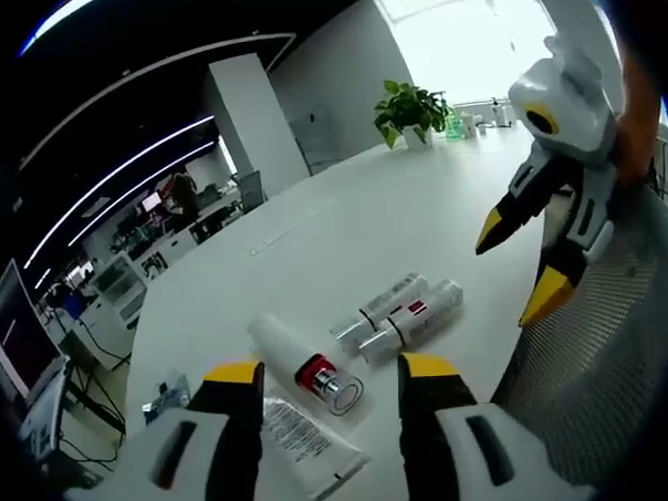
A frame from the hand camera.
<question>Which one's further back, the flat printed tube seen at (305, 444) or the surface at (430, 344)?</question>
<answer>Measured from the camera, the farther of the flat printed tube seen at (305, 444) and the surface at (430, 344) is the surface at (430, 344).</answer>
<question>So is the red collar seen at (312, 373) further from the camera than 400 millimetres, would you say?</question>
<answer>no</answer>
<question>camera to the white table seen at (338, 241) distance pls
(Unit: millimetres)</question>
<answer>In camera coordinates, the white table seen at (338, 241) has a depth of 463 millimetres.</answer>
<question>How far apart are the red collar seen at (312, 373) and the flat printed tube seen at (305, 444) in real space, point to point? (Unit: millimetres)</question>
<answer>The distance of the red collar seen at (312, 373) from the flat printed tube seen at (305, 444) is about 69 millimetres.</answer>
